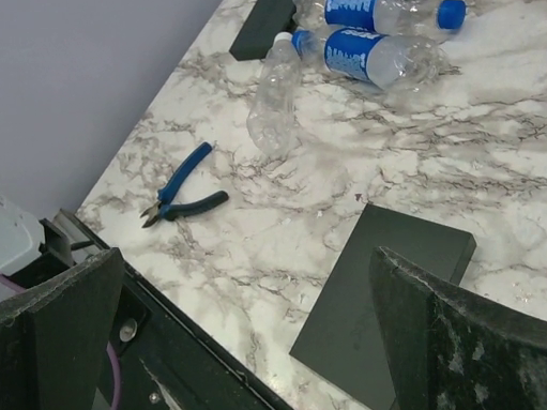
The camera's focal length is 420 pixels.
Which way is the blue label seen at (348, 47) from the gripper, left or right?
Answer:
right
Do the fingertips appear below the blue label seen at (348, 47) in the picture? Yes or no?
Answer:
yes
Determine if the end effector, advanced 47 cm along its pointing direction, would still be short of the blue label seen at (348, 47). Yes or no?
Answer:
no
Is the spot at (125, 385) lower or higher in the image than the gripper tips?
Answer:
lower
